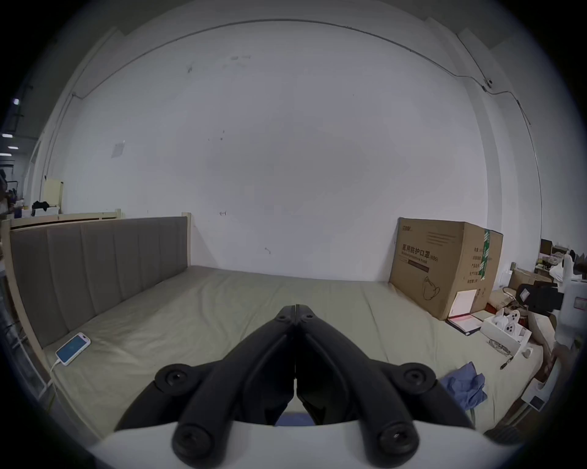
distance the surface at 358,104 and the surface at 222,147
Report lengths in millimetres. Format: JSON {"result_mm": 1079}
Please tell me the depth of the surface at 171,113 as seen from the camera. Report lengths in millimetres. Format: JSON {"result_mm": 1022}
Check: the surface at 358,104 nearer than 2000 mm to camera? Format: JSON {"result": true}
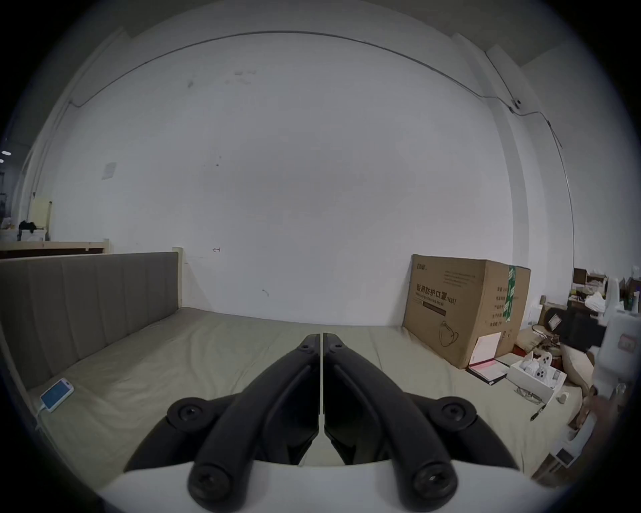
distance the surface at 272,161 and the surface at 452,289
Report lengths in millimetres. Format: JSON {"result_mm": 1247}
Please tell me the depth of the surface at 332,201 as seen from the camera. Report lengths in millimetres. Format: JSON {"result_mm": 1116}
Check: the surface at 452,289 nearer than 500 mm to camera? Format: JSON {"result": false}
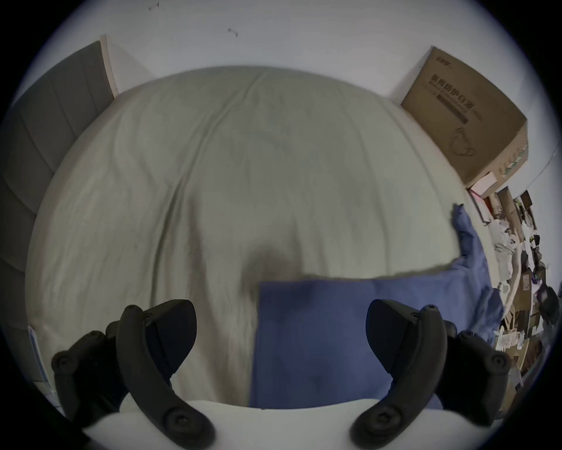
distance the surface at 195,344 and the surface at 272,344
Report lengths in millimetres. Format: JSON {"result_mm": 67}
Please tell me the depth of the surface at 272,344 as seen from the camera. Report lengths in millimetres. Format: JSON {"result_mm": 116}
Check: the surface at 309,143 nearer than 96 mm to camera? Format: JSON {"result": false}
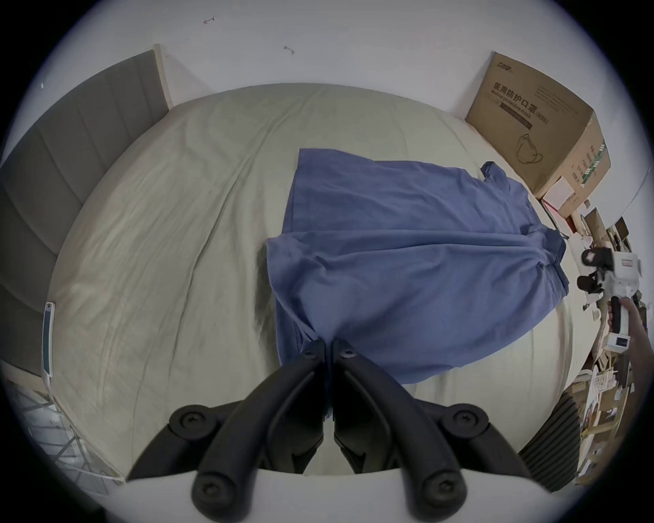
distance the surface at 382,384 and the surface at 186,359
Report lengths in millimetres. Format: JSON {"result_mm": 180}
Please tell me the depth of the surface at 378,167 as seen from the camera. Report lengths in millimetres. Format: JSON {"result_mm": 271}
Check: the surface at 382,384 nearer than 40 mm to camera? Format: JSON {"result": false}
